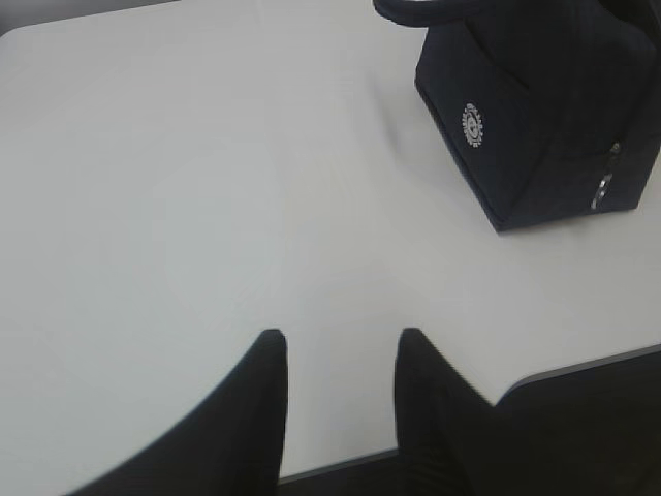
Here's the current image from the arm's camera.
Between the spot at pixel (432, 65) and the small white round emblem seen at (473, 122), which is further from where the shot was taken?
the spot at pixel (432, 65)
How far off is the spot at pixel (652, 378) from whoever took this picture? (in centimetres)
around 34.1 cm
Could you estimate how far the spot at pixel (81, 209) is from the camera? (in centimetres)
around 44.5 cm
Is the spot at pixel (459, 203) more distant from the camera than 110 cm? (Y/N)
N
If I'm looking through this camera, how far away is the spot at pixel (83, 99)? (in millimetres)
around 533 mm
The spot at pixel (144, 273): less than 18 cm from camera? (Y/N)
N
